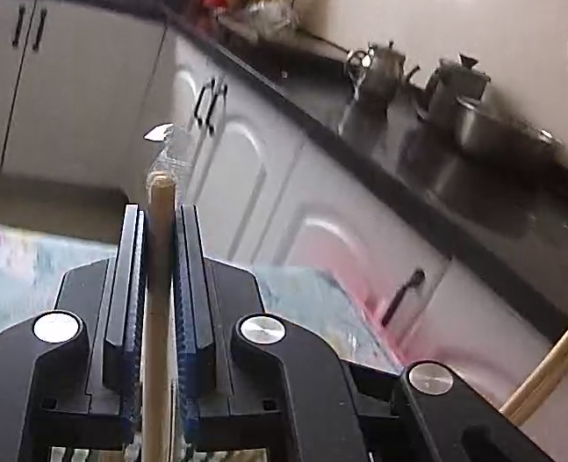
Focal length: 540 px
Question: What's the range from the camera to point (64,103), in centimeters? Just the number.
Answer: 150.8

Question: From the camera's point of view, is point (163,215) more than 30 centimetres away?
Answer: no

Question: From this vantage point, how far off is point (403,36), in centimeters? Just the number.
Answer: 149.1

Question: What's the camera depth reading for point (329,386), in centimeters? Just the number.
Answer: 7.8

